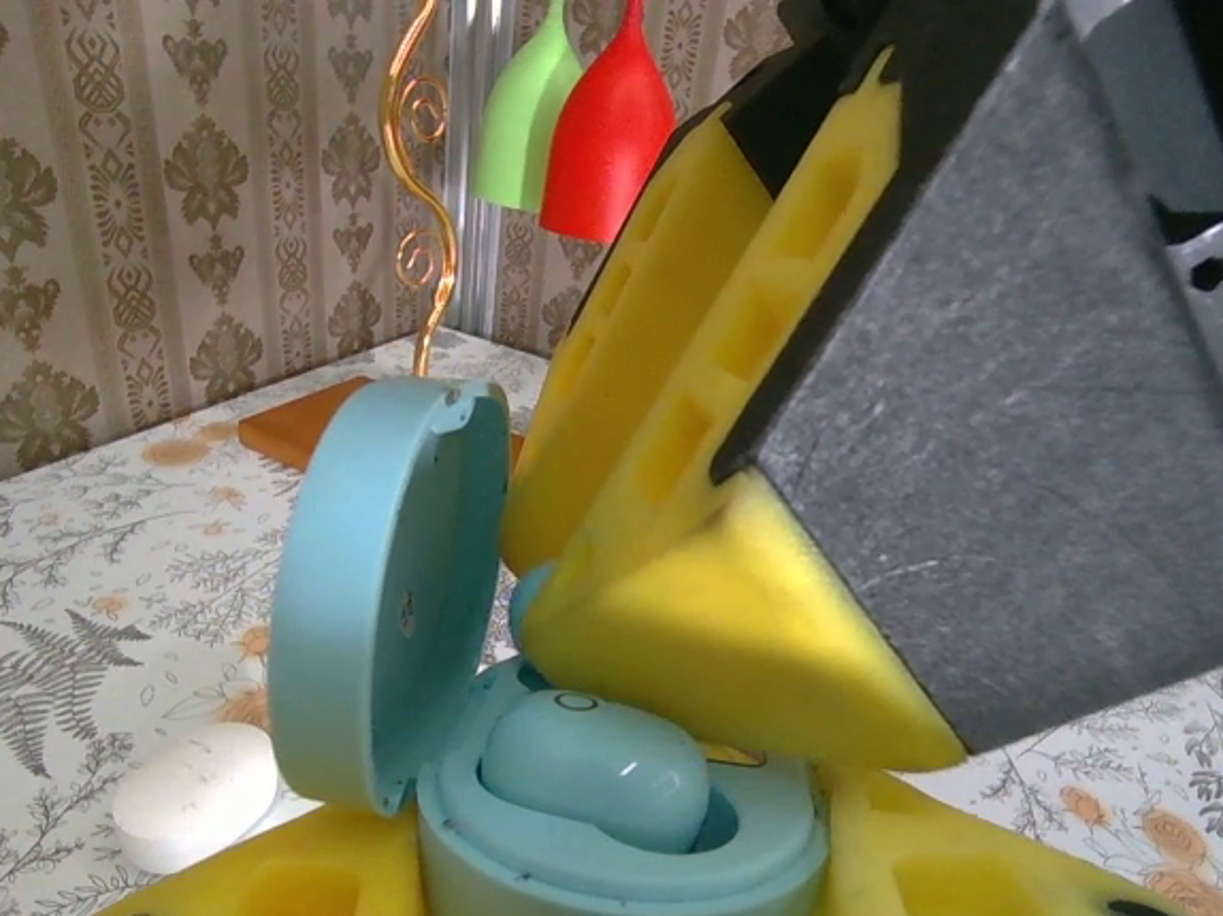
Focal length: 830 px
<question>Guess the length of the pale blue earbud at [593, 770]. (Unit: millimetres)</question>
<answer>Estimated 20 millimetres.</answer>
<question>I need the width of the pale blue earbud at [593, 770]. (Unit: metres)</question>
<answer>I'd say 0.011 metres.</answer>
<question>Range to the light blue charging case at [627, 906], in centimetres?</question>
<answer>Around 6.2 centimetres.</answer>
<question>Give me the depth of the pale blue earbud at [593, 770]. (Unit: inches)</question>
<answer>Around 2.8 inches.</answer>
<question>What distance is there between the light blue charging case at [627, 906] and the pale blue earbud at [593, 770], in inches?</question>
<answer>Looks like 0.5 inches.</answer>
